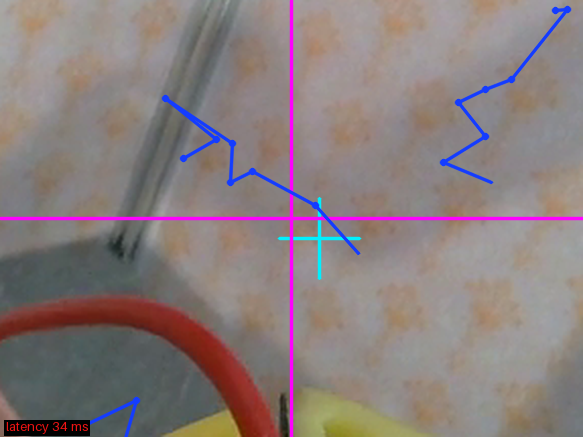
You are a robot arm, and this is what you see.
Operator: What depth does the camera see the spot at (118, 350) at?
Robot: 81.9 cm
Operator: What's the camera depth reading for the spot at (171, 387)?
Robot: 80.5 cm
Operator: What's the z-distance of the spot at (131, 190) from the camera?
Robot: 96.5 cm
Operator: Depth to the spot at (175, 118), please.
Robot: 90.3 cm
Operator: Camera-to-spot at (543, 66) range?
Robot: 66.6 cm
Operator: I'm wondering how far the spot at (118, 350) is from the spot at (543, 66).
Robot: 49.0 cm
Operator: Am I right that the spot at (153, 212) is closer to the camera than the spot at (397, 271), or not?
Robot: nope
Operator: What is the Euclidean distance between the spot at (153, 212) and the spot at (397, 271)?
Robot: 33.4 cm
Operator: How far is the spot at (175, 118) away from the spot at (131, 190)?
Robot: 11.7 cm
